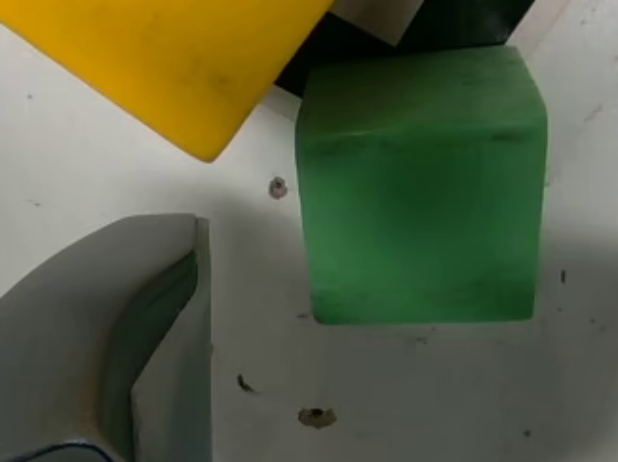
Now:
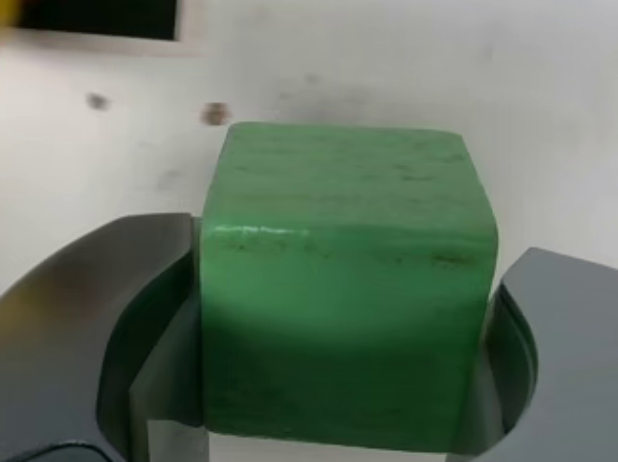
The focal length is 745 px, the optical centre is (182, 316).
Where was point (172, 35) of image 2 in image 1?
hidden
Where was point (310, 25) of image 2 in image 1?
[604, 214]
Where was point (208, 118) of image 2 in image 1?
hidden
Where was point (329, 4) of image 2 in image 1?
out of view
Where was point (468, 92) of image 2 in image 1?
out of view
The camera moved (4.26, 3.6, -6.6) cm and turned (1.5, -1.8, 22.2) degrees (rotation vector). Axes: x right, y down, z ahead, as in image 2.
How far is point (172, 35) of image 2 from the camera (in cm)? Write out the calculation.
In image 1: hidden, so can't triangulate
Depth by eye ≈ 22.5 cm
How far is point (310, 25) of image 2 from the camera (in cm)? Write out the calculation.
In image 1: (604, 214)
Lens distortion: small
Without the rotation = (604, 214) rotated by (-1.5, 1.8, -22.2) degrees = (565, 74)
Disparity in x = 565 − 310 = 255 px
Pixels from centre = 565 − 182 = 383 px
Depth = (focal length × move right − pixels from centre × move ahead) / disparity = (745 × 4.26 − 383 × (-6.6)) / 255 = (3173.7 − (-2527.8)) / 255 = 5701.5 / 255 = 22.4 cm
